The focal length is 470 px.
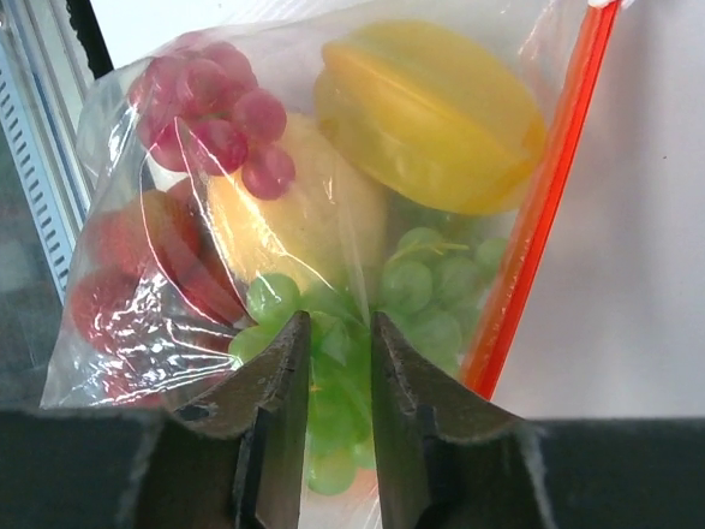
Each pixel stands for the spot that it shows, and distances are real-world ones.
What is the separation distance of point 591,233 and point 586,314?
0.032 m

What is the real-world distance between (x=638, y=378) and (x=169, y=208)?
19.0 centimetres

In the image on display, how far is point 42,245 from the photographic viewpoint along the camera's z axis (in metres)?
0.383

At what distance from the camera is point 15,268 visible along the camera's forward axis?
414mm

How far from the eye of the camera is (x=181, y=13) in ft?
0.903

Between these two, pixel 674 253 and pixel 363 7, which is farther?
pixel 363 7

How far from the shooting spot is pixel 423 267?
161 millimetres

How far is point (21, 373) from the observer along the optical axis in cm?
43.4

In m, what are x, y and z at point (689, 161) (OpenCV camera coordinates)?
(0.118, -0.036, 0.164)

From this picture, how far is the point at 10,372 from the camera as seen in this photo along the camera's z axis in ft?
1.463

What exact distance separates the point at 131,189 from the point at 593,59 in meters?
0.176

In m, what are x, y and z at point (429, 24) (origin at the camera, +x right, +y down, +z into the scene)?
(0.028, -0.089, 0.173)

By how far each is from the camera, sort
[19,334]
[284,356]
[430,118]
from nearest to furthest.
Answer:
[284,356] < [430,118] < [19,334]

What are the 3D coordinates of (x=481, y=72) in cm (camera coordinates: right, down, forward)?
(4.6, -6.8, 16.7)

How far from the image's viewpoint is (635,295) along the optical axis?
7.01 inches

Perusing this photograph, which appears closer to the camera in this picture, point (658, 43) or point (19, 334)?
point (658, 43)

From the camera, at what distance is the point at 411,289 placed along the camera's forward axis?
158 mm

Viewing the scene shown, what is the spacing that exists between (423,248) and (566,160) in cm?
6.0

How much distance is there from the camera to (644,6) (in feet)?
0.541

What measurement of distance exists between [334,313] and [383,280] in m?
0.020

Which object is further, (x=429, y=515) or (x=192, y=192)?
(x=192, y=192)

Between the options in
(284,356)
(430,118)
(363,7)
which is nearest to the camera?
(284,356)
